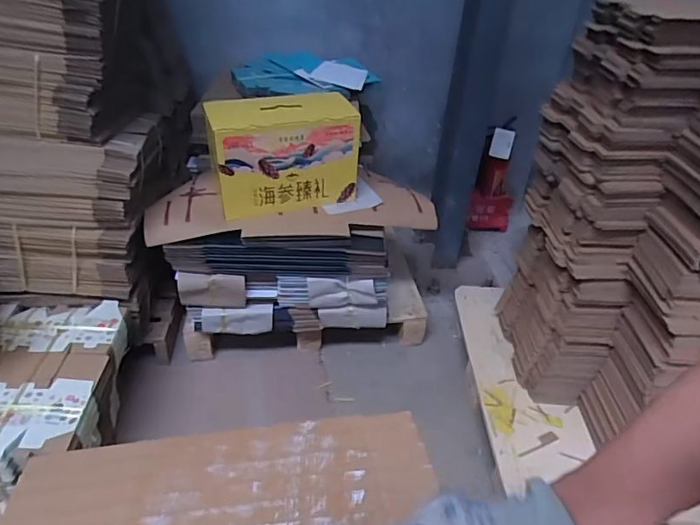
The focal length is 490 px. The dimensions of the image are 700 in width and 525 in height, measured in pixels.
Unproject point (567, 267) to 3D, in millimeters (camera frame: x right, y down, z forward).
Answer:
(538, 12, 1211)

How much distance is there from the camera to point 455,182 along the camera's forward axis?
2.11 m

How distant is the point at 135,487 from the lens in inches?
19.63

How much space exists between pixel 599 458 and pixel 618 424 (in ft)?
3.58

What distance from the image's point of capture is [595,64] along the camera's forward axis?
1195 mm

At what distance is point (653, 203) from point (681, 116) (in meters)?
0.19

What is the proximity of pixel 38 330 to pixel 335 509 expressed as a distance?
44.75 inches

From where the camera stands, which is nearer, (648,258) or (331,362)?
(648,258)

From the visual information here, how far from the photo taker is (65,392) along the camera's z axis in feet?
3.69

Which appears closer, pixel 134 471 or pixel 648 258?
pixel 134 471

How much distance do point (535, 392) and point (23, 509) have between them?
4.164 ft

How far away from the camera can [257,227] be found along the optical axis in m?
1.32

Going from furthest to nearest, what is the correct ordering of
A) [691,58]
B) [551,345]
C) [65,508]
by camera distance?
1. [551,345]
2. [691,58]
3. [65,508]

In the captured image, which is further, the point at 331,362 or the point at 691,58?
the point at 331,362

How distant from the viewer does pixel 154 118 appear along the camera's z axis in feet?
5.10

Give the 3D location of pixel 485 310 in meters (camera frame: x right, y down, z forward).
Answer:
(0.485, 0.172, 1.757)

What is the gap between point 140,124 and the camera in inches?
56.54

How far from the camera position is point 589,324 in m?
1.27

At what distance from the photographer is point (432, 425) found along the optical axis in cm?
151.5

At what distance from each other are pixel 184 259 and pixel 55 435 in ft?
1.74

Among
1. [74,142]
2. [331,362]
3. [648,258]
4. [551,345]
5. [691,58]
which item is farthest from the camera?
[331,362]

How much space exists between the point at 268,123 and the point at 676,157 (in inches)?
37.36

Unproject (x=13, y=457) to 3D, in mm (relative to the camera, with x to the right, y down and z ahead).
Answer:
(-713, 413, 1022)
